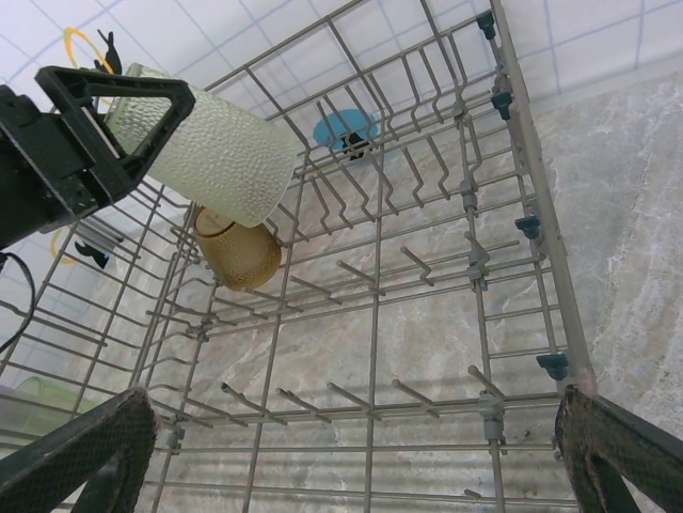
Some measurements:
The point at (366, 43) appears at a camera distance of 43.5 centimetres.
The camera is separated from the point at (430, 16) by 39.8 centimetres.
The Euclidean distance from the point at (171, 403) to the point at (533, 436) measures 39.1 centimetres.
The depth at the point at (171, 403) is 48.3 centimetres.
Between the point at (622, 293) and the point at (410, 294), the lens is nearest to the point at (622, 293).
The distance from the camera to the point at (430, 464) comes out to 30.3 centimetres.
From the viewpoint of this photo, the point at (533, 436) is 27.8 centimetres away.
